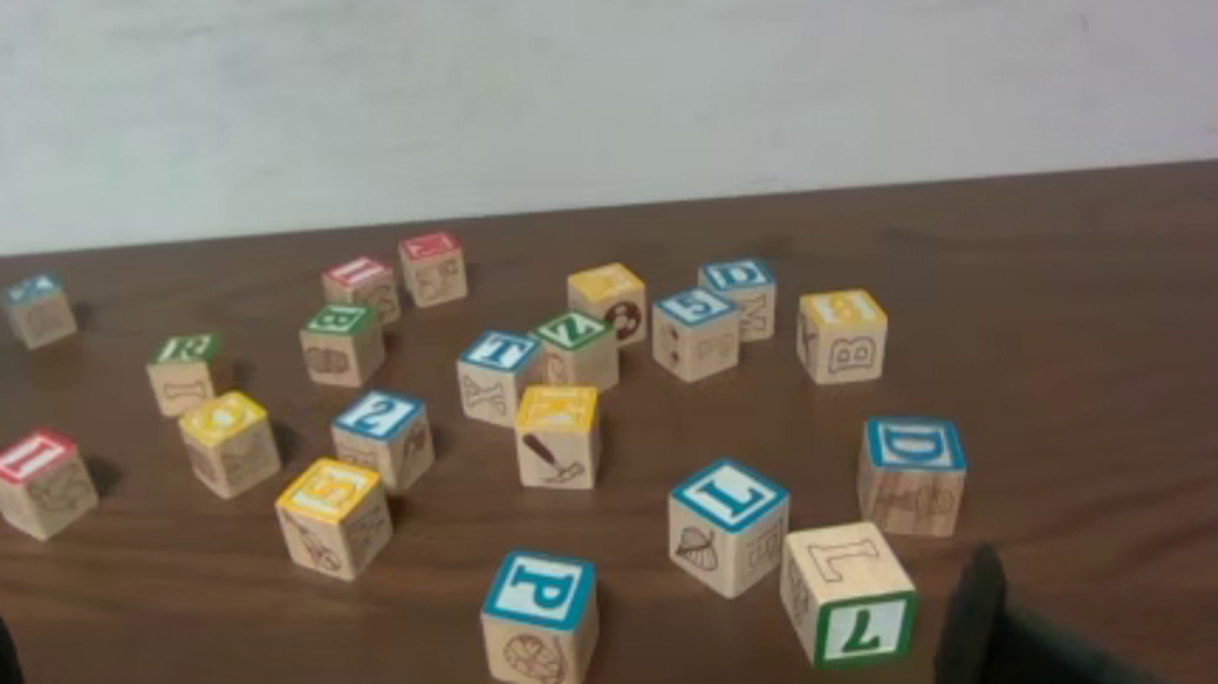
point-to-point distance the yellow block at (230, 411)–the yellow-faced cube at (329, 507) = 8.6 centimetres.
the yellow-faced cube at (329, 507) width (real) = 4.7 centimetres.
